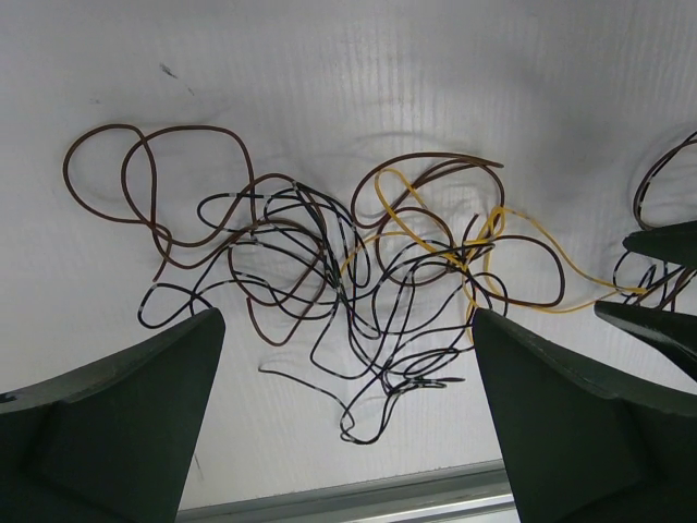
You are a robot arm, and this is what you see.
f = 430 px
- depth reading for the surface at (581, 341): 0.27 metres.
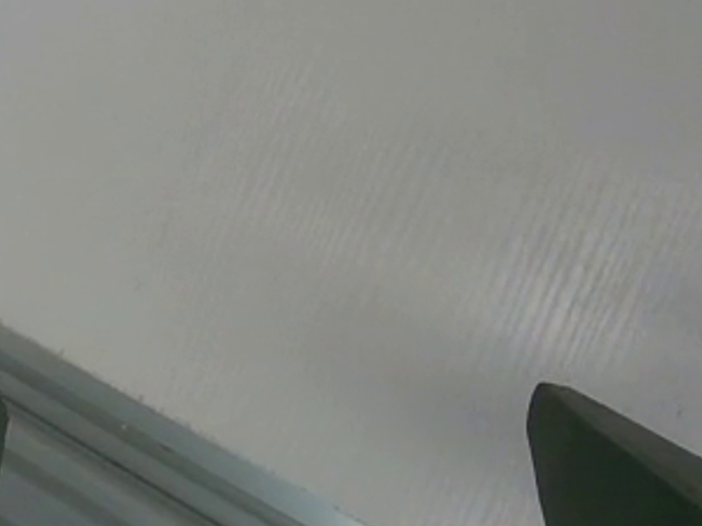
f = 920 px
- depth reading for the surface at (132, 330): 0.39 metres.
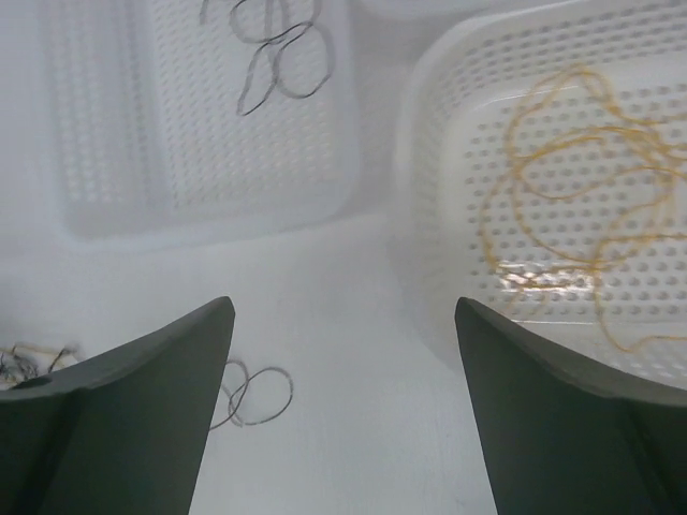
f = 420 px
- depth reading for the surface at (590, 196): 0.32 metres.
